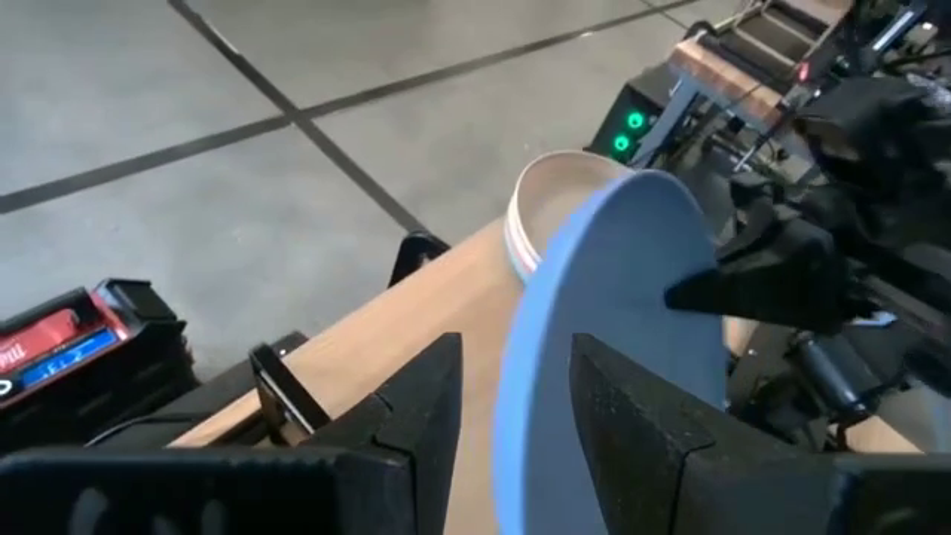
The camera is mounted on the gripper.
- Approach-axis distance from fingertips to the blue plate at column 632, row 242, please.
- 4.9 inches
- The blue plate at column 632, row 242: left or right of the hand?
- right
